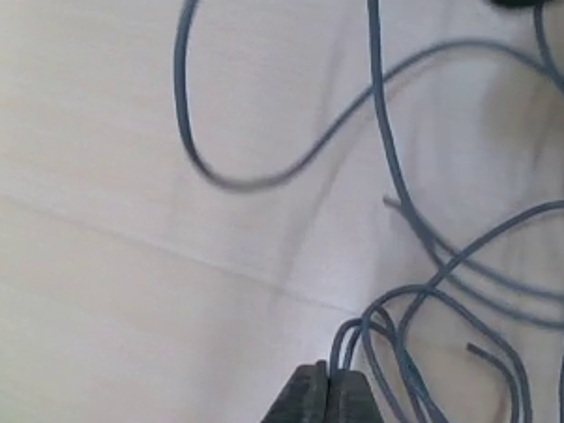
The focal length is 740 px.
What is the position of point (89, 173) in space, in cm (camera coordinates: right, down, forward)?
(-5.1, -1.0, 20.6)

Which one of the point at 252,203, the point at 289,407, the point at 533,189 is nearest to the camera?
the point at 289,407

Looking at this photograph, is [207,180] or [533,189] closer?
[533,189]

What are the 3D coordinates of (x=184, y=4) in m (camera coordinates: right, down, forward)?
(-0.024, -0.053, 0.200)

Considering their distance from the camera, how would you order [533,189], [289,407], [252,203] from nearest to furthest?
[289,407] < [533,189] < [252,203]

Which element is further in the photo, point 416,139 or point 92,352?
point 92,352

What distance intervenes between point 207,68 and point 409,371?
0.093 m

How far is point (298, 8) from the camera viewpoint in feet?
0.626

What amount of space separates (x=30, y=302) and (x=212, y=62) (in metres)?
0.083

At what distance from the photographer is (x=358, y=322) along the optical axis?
7.24 inches

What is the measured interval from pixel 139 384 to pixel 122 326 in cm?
1.6

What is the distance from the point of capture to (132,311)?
202mm

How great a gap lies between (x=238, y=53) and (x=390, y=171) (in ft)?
0.163

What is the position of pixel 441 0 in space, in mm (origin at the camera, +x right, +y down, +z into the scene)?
(39, -51, 181)

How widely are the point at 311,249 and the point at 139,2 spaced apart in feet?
0.259

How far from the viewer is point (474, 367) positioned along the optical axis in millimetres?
175

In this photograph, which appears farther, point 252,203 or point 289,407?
point 252,203

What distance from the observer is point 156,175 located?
201 mm

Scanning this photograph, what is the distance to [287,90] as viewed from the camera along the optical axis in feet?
0.626

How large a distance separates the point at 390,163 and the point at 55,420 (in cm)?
11.7

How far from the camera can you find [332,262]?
0.186 metres

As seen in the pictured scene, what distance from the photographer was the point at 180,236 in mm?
198

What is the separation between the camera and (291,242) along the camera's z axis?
190 millimetres
